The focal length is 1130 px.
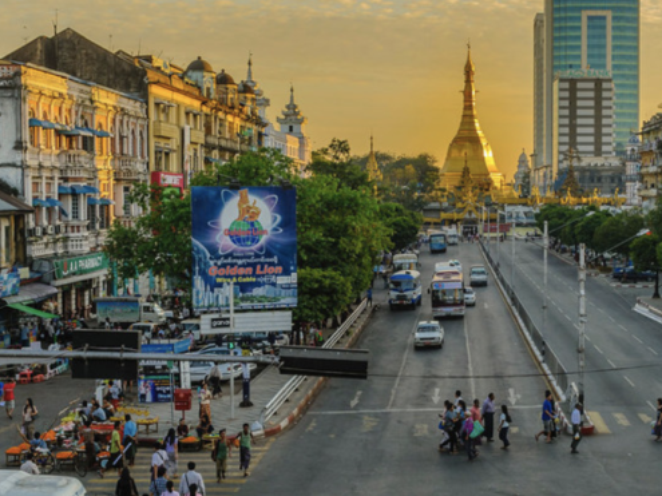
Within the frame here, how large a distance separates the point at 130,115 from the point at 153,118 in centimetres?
396

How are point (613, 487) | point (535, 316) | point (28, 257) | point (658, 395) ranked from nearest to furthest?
1. point (613, 487)
2. point (658, 395)
3. point (28, 257)
4. point (535, 316)

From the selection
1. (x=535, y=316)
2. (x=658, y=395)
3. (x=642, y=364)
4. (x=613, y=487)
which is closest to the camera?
(x=613, y=487)

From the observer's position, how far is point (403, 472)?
2895 cm

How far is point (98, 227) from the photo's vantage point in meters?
64.9

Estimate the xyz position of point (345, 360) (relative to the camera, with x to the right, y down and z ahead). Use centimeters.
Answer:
(24, 178, 1791)

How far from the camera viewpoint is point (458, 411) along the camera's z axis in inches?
1279

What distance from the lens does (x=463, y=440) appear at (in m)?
31.0

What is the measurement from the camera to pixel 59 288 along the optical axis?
58.5 m

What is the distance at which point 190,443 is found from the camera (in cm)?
3241

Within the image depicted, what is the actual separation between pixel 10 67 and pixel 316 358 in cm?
4086

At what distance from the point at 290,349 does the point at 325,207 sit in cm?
3593

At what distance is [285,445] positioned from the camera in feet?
108

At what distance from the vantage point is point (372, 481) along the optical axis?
2785 centimetres

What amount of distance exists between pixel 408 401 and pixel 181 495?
17.2 m

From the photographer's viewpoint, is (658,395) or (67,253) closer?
(658,395)

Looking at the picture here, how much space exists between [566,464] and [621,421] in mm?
6803

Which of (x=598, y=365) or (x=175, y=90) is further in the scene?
(x=175, y=90)

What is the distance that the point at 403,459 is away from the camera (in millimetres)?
30608

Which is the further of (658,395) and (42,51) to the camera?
(42,51)

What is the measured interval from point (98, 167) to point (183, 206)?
1591 cm

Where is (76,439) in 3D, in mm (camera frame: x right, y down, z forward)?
(-6926, 5259, 31926)

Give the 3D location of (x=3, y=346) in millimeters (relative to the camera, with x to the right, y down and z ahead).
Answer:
(-14071, 4291, 50661)
